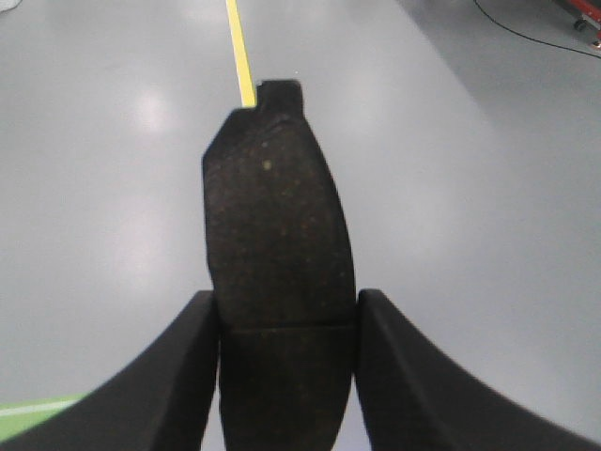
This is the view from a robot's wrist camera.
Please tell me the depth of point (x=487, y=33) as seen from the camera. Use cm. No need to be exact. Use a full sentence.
Seen from the camera, point (x=487, y=33) lies at a depth of 254 cm.

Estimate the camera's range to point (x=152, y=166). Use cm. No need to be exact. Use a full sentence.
Point (x=152, y=166) is at a depth of 166 cm.

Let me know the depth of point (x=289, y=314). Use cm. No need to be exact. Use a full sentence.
Measured from the camera, point (x=289, y=314) is 12 cm away.

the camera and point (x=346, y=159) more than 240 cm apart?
no

